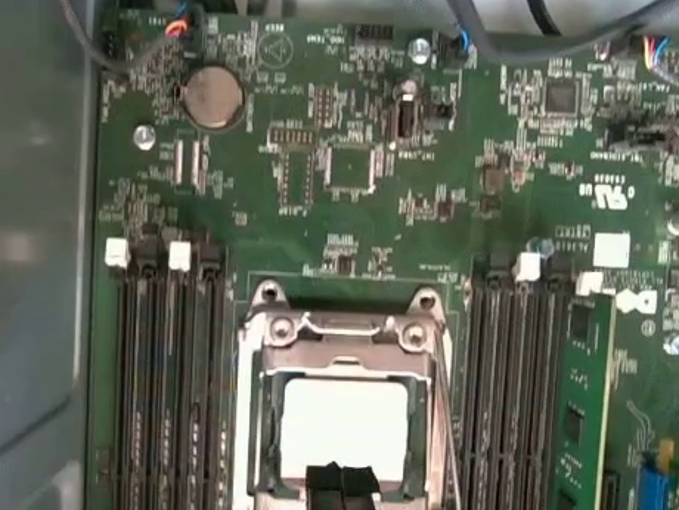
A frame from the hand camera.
To grasp the coin battery, the gripper must open about 0.02 m.
The estimated distance from the motherboard socket at (338,334) to the cpu at (341,423) is 0.03 m.
